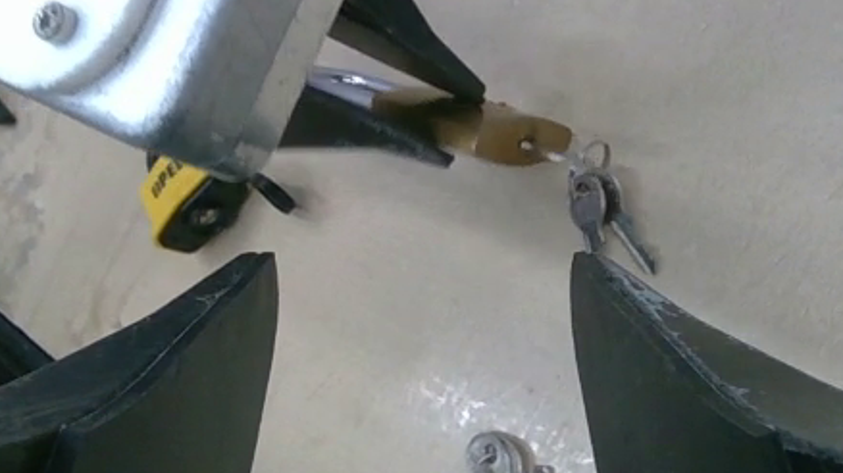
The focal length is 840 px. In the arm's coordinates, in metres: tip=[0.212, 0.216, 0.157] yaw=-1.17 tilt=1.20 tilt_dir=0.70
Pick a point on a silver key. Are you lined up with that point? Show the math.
Silver key: pixel (586, 193)
Going straight down, the gripper lands at: (699, 323)
Gap right in the picture ≈ -0.033 m
Gap up in the picture ≈ 0.045 m
Picture right, in the arm's axes = (cos(yaw), sin(yaw)) = (cos(-1.17), sin(-1.17)) = (0.390, -0.921)
Picture up, in the arm's axes = (-sin(yaw), cos(yaw)) = (0.921, 0.390)
Move = gap right · picture right + gap up · picture up = -0.033 · (0.390, -0.921) + 0.045 · (0.921, 0.390) = (0.029, 0.048) m
New position = tip + move = (0.212, 0.216) + (0.029, 0.048) = (0.241, 0.264) m
Distance to move = √(0.029² + 0.048²) = 0.056 m
Lined up (within 0.02 m)? 0.056 ≥ 0.02, so no
